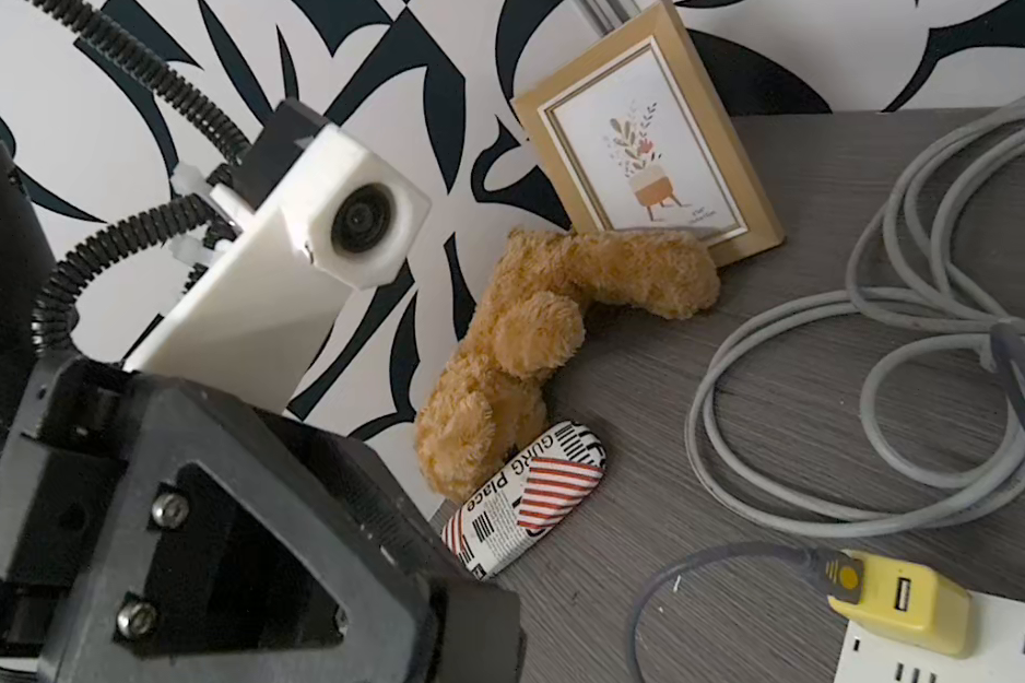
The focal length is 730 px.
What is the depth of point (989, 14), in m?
0.475
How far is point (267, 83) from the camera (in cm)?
61.2
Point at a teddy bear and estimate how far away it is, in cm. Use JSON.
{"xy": [636, 268], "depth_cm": 56.8}
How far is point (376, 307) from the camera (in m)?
0.688
